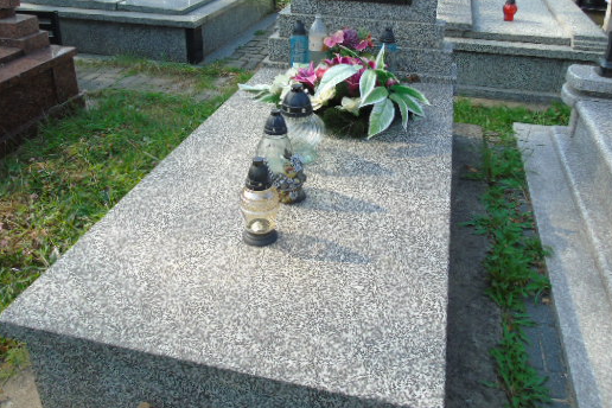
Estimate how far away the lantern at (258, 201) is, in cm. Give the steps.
Edge pixels: (260, 157), (260, 247)
Physical span ~ 24.5 cm
Span in the image = 247 - 157 = 90 px
Focal length ~ 550 px
Depth = focal length * physical span / span in the image = 550 * 24.5 / 90 = 149.7 cm
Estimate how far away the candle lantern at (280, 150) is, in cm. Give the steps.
Edge pixels: (267, 117), (301, 202)
Physical span ~ 28.6 cm
Span in the image = sqrt((301 - 267)**2 + (202 - 117)**2) = 92 px
Depth = focal length * physical span / span in the image = 550 * 28.6 / 92 = 171.0 cm
